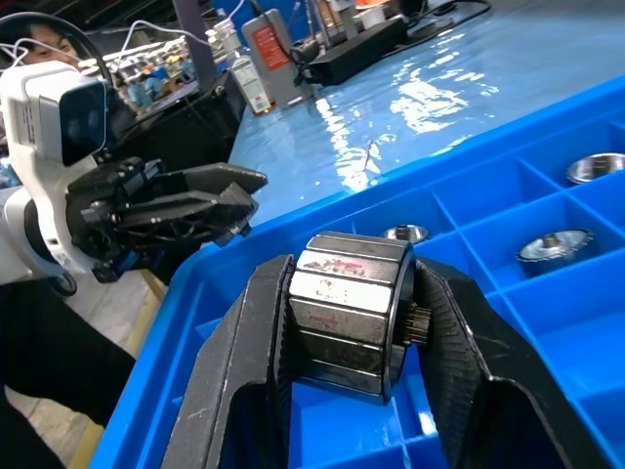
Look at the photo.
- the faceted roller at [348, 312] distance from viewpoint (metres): 0.078
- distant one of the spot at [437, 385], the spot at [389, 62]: spot at [389, 62]
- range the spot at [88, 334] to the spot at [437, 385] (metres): 0.910
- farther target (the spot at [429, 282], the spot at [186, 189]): spot at [186, 189]
